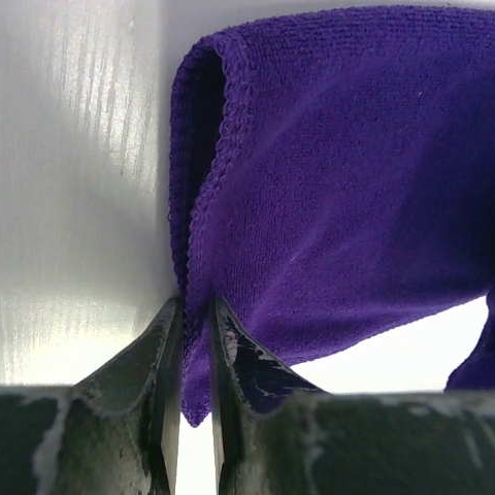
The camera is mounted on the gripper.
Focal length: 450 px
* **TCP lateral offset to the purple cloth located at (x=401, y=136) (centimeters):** right: 7
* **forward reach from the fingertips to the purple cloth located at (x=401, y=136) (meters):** 0.04
